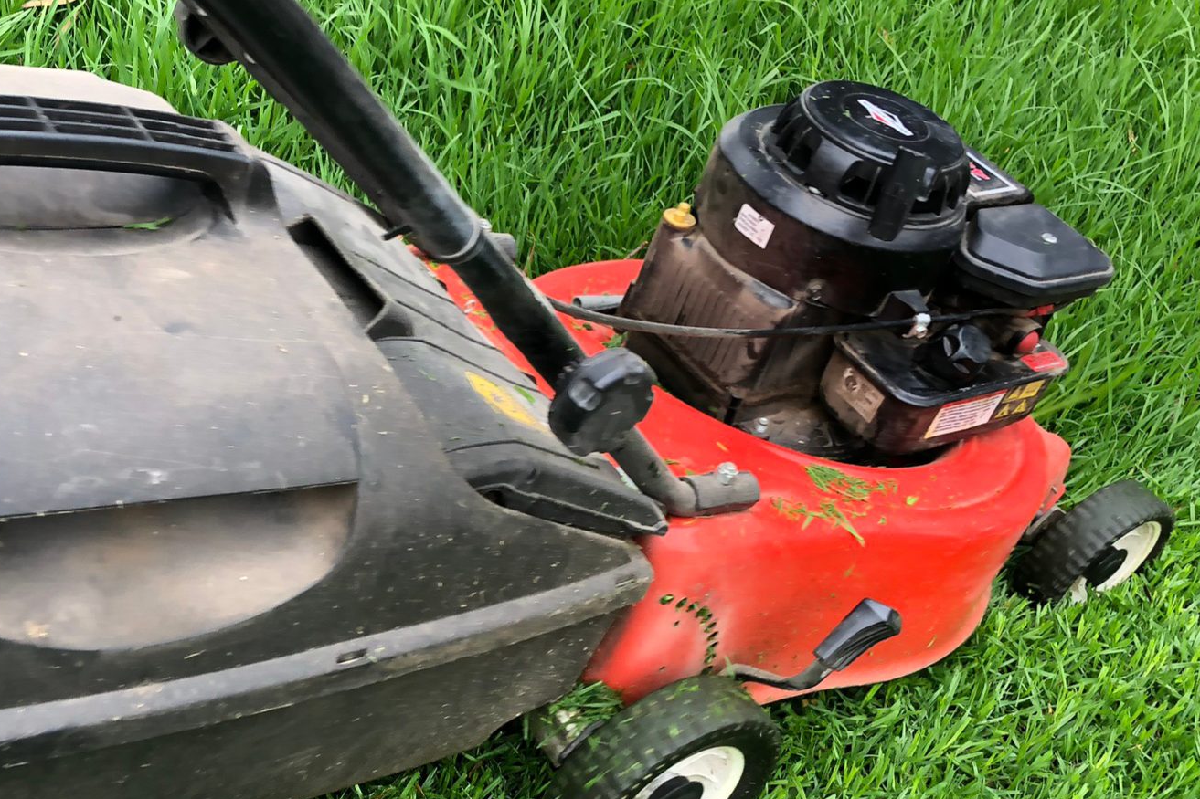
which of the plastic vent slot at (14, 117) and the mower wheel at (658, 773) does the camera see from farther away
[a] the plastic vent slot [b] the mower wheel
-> [b]
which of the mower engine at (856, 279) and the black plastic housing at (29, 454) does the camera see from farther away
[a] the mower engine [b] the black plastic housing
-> [a]
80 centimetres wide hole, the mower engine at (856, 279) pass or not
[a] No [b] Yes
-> [b]
